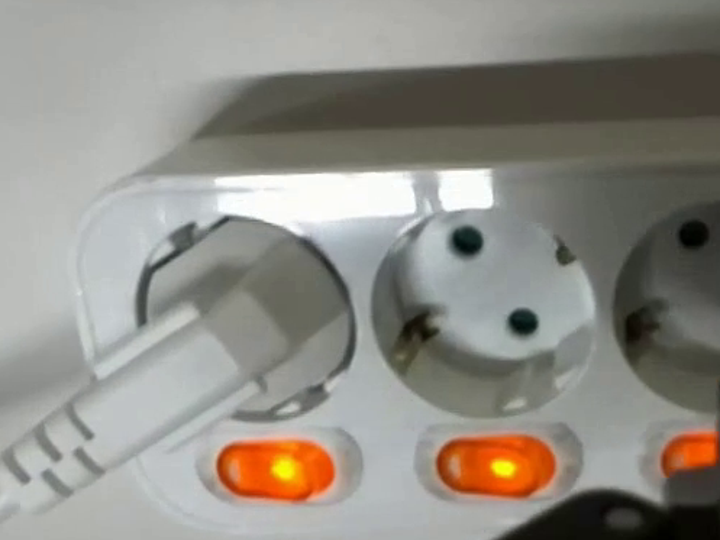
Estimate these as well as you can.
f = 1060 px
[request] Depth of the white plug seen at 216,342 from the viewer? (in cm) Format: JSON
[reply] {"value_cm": 17.6}
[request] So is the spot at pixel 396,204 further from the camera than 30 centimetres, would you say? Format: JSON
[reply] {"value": false}
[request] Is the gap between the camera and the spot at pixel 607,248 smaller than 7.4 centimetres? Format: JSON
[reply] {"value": false}
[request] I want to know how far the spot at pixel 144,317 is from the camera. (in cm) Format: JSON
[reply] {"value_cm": 20.0}
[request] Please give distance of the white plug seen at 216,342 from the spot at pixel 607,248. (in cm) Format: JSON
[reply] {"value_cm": 6.5}
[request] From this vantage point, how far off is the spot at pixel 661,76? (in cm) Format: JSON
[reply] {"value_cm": 20.0}
